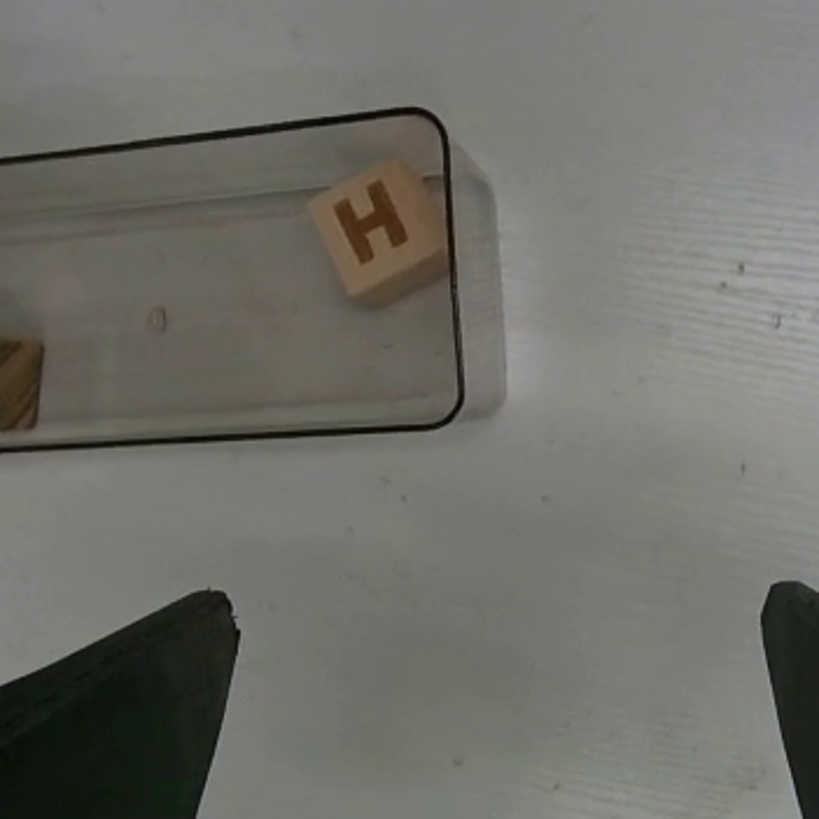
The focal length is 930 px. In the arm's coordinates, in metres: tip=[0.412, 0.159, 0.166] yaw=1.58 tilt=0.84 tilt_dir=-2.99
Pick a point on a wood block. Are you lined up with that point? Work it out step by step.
Wood block: at (381, 225)
Spot straight below the gripper: (585, 530)
Error right in the image: about -0.050 m
Error up in the image: about 0.086 m
Image right, in the arm's axes = (cos(yaw), sin(yaw)) = (cos(1.58), sin(1.58)) = (-0.009, 1.000)
Image up, in the arm's axes = (-sin(yaw), cos(yaw)) = (-1.000, -0.009)
Move = error right * image right + error up * image up = -0.050 * (-0.009, 1.000) + 0.086 * (-1.000, -0.009) = (-0.086, -0.051) m
Goal = tip + move = (0.412, 0.159) + (-0.086, -0.051) = (0.326, 0.108) m
Length of the move = sqrt((-0.086)^2 + (-0.051)^2) = 0.100 m
Lined up (within 0.02 m)? 0.100 >= 0.02, so no
